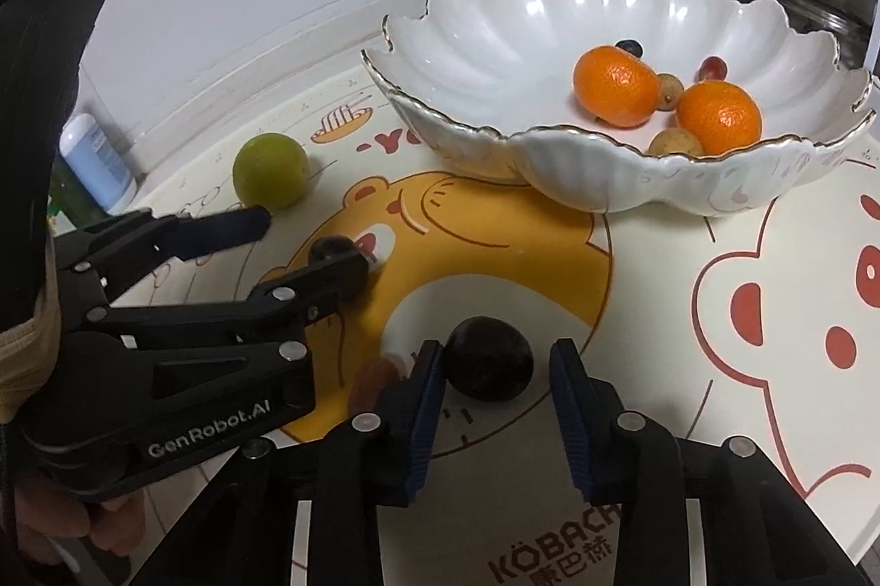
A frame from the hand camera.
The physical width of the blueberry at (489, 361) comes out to 3 cm.
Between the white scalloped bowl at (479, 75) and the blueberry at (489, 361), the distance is 20 cm.
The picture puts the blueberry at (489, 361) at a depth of 11 cm.
